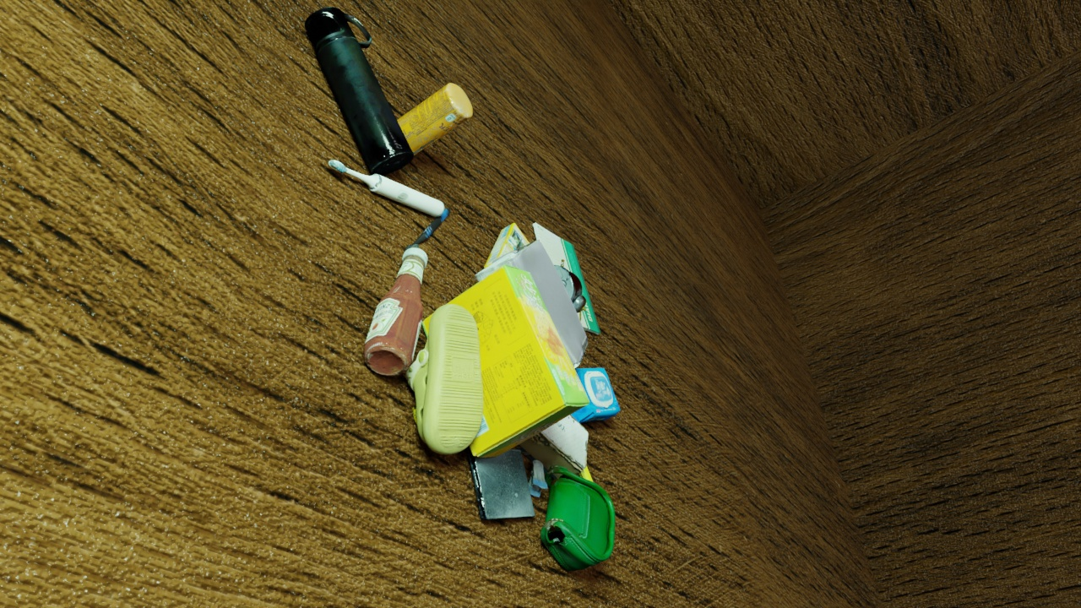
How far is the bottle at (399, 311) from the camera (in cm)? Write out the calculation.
Edges: (415, 245), (382, 375)
True span across the line of sight ≈ 17.4 cm
Span in the image = √((415 - 382)² + (375 - 245)²) = 134 px
Focal length ≈ 770 px
Depth = focal length · true span / span in the image = 770 · 17.4 / 134 = 100.0 cm
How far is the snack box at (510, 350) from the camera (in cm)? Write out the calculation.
Edges: (466, 290), (536, 433)
True span across the line of sight ≈ 21.3 cm
Span in the image = √((536 - 466)² + (433 - 290)²) = 159 px
Depth = focal length · true span / span in the image = 770 · 21.3 / 159 = 103.2 cm
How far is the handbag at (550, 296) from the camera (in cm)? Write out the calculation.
Edges: (478, 272), (581, 363)
True span across the line of sight ≈ 21.6 cm
Span in the image = √((581 - 478)² + (363 - 272)²) = 137 px
Depth = focal length · true span / span in the image = 770 · 21.6 / 137 = 121.4 cm
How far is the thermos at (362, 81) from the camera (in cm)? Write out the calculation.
Edges: (326, 7), (392, 172)
True span across the line of sight ≈ 25.9 cm
Span in the image = √((392 - 326)² + (172 - 7)²) = 178 px
Depth = focal length · true span / span in the image = 770 · 25.9 / 178 = 112.0 cm
